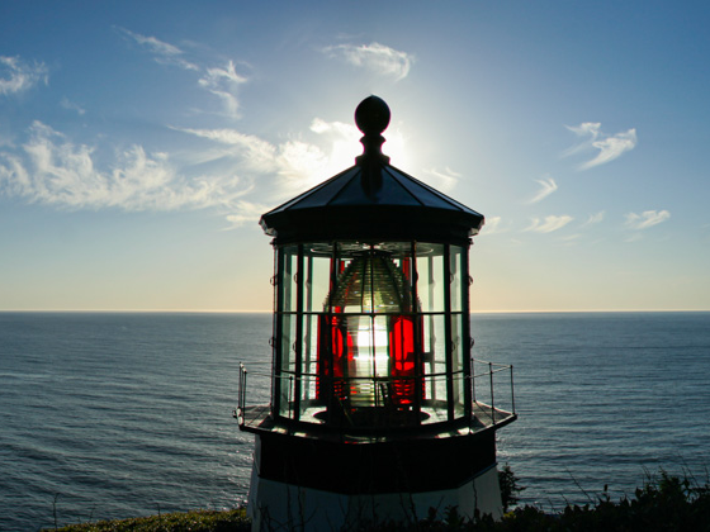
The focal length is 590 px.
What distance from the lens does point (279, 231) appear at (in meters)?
7.03

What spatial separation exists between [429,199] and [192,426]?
41.1 m

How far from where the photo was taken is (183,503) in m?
29.3

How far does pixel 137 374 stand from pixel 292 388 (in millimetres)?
68728

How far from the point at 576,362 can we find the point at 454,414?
77.9 meters

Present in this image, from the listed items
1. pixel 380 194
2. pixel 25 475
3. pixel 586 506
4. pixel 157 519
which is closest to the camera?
pixel 586 506

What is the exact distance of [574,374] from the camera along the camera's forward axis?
6657 cm

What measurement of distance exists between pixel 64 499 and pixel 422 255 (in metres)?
29.1

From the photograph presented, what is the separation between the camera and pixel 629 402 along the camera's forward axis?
48.9 m

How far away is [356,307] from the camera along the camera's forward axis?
22.5ft

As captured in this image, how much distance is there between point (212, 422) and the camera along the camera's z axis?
45.0m

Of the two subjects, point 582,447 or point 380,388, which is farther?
point 582,447

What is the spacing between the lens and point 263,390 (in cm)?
6044

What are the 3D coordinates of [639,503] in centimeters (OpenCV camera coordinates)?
(214, 178, 435)

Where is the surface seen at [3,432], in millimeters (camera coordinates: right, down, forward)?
(-24350, 11565, 41645)

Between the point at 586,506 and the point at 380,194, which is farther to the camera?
the point at 380,194

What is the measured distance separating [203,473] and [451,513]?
32239 mm

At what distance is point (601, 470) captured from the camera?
3120 centimetres

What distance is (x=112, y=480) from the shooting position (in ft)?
106

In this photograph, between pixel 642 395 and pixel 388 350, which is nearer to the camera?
pixel 388 350

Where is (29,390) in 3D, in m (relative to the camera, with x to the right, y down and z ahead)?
(-31.25, 12.03, 57.74)

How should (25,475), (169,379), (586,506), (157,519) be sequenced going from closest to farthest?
(586,506) < (157,519) < (25,475) < (169,379)

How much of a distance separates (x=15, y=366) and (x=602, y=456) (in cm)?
7229
